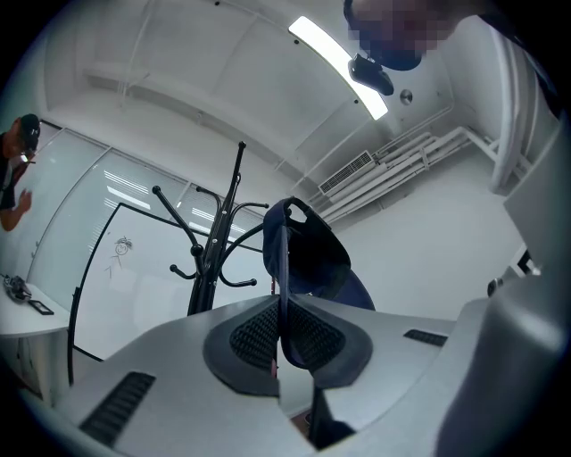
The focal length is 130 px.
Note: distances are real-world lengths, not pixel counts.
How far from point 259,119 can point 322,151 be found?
3.605 ft

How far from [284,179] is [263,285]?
2.002 m

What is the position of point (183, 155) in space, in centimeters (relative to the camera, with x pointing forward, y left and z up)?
(130.9, 123.4, 89.0)

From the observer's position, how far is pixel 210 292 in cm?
25.2

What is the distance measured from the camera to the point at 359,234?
2144 mm

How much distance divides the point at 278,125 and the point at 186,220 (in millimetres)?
1758

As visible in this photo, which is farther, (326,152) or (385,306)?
(326,152)

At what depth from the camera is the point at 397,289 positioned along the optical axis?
4.456 ft

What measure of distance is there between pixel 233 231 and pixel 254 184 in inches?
33.61

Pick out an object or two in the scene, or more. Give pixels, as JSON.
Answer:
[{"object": "brim", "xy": [283, 300]}]

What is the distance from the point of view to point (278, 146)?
1900 millimetres

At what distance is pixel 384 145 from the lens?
66.60 inches

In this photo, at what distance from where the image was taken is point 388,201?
6.188 feet

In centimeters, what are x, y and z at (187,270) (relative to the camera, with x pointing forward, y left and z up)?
(65.8, 55.0, -24.0)

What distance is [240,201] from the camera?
1.597 meters

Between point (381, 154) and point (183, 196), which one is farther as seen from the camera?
point (381, 154)

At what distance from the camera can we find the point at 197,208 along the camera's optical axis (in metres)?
1.214

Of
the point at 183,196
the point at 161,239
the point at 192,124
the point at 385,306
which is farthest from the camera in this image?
the point at 192,124
